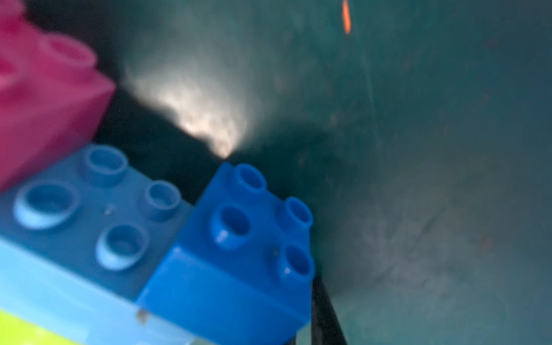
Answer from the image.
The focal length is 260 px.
sensor-to-light blue bar @ (62, 242) distance	57 mm
the point at (217, 134) or the point at (505, 314) nearer camera	the point at (217, 134)
the point at (194, 111) depth	72 mm
the point at (217, 134)–the light blue bar @ (62, 242) distance	40 mm
the point at (329, 88) camera range	66 mm
range to the point at (408, 110)	67 mm
3D distance between the point at (505, 314) and the point at (536, 81)	87 mm
